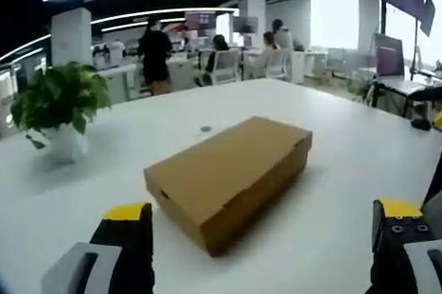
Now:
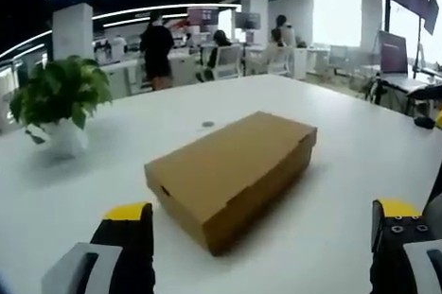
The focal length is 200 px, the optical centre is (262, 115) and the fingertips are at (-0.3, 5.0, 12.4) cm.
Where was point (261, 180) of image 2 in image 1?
[258, 182]
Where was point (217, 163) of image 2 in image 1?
[214, 166]
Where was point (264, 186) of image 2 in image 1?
[261, 188]
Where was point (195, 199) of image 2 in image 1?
[193, 202]
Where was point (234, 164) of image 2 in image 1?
[231, 168]
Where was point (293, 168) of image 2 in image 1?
[290, 171]
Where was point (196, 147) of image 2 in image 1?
[194, 151]
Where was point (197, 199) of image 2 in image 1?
[195, 201]
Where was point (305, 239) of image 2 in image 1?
[301, 240]
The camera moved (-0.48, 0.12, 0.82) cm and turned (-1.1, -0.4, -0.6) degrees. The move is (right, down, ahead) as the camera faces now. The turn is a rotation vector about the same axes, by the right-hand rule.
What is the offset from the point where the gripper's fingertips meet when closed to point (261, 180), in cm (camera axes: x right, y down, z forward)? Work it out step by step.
Match in image 1: (258, 182)
Lens distortion: small
Corrected for the turn = (258, 182) rotated by (1.1, 0.4, 0.6) degrees = (259, 178)
Disparity in x = 259 − 261 = -2 px, too small to triangulate
Depth by eye ≈ 26.8 cm
Right of the camera ≈ -0.2 cm
Down from the camera ≈ 8.9 cm
From the fingertips = (right, down, depth) − fingertips = (-0.2, 8.9, 26.8) − (-0.3, 5.0, 12.4) = (0.1, 3.9, 14.4) cm
Is that point where the fingertips would close? no
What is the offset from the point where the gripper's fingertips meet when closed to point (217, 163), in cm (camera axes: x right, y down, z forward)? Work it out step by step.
Match in image 1: (214, 166)
Lens distortion: small
Corrected for the turn = (214, 166) rotated by (1.1, 0.4, 0.6) degrees = (215, 161)
Disparity in x = 215 − 217 = -2 px, too small to triangulate
Depth by eye ≈ 29.1 cm
Right of the camera ≈ -6.9 cm
Down from the camera ≈ 7.1 cm
From the fingertips = (right, down, depth) − fingertips = (-6.9, 7.1, 29.1) − (-0.3, 5.0, 12.4) = (-6.6, 2.1, 16.7) cm
Is that point where the fingertips would close? no
